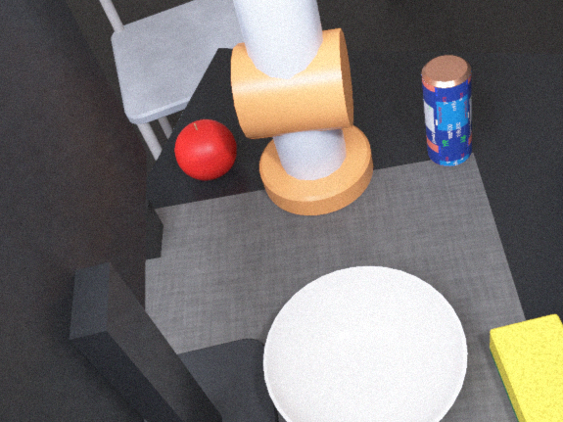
the can near (447, 110) distance from lens: 73.8 centimeters.
straight-line distance the spot at pixel (271, 254) to the can near (447, 110): 26.0 centimeters.
relative depth the bowl near (365, 357) wrt the sponge near (544, 380): 9.1 centimeters.
